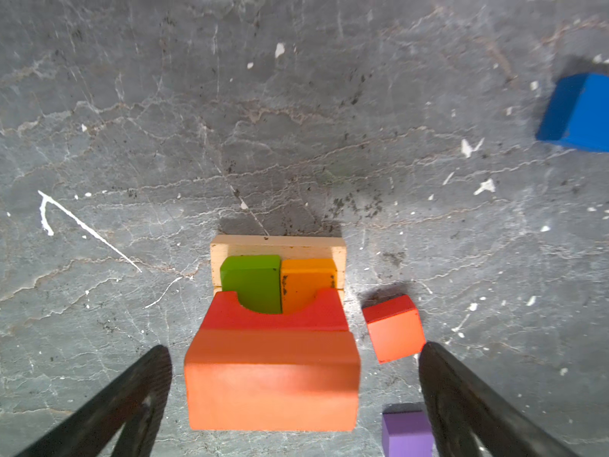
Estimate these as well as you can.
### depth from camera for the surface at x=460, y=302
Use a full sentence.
The distance between the camera and the surface at x=460, y=302 comes out to 0.169 meters.

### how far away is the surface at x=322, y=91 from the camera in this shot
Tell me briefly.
The depth of the surface at x=322, y=91 is 0.131 meters.

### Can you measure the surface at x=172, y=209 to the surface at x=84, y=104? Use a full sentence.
A string stretched from the surface at x=172, y=209 to the surface at x=84, y=104 would measure 0.067 meters.

